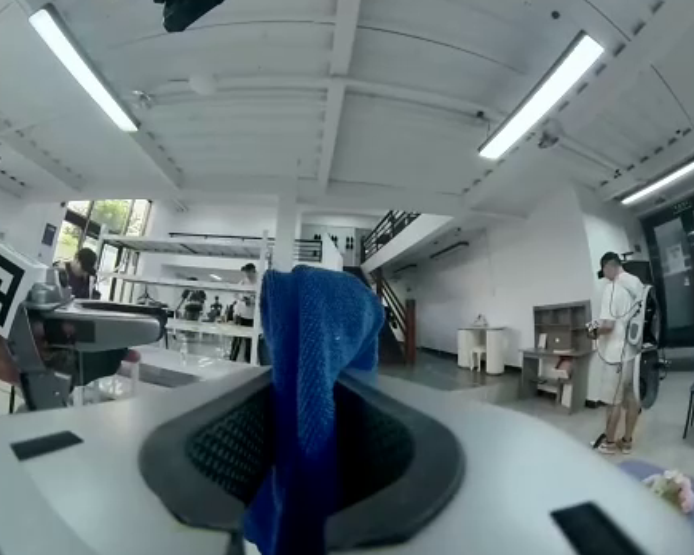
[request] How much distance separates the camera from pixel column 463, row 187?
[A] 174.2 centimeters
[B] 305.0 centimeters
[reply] B
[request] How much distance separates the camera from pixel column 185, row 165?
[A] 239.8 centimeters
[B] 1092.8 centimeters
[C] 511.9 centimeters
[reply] A
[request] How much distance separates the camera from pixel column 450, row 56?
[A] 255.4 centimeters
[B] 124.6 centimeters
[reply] B
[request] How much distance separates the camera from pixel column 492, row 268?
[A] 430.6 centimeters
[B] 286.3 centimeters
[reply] A
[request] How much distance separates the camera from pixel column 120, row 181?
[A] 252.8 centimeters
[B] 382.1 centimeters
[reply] A
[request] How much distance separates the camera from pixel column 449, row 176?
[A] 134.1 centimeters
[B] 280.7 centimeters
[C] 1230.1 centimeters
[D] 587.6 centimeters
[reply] B
